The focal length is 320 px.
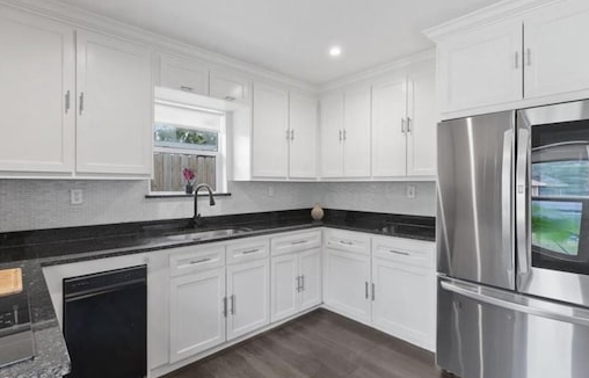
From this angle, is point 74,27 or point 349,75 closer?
point 74,27

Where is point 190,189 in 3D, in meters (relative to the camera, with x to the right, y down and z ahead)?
(-1.01, 0.00, 3.06)

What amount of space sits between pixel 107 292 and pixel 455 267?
225 cm

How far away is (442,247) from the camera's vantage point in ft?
7.71

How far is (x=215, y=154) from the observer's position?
3366 mm

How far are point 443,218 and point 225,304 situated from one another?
176 centimetres

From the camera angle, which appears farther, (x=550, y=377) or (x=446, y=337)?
(x=446, y=337)

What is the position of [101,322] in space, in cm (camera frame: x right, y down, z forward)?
(-116, 80, 187)

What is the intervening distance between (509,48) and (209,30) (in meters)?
2.02

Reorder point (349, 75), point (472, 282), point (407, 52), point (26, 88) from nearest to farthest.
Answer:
point (26, 88) → point (472, 282) → point (407, 52) → point (349, 75)

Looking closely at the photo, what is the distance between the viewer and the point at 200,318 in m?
2.40

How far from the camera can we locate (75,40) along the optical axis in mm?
2016

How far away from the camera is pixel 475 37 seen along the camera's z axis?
222cm

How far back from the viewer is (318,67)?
320 cm

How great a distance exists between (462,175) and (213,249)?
1.84 m

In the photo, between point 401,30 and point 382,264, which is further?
point 382,264

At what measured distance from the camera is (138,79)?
7.60ft

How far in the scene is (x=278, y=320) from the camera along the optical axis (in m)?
3.04

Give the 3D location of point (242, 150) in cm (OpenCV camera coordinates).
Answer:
(-54, -40, 328)

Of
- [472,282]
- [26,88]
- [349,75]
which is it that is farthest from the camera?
[349,75]

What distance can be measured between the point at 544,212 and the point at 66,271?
8.92 feet

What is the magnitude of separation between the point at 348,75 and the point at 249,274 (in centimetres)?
225

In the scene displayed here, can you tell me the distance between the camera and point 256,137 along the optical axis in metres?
3.21
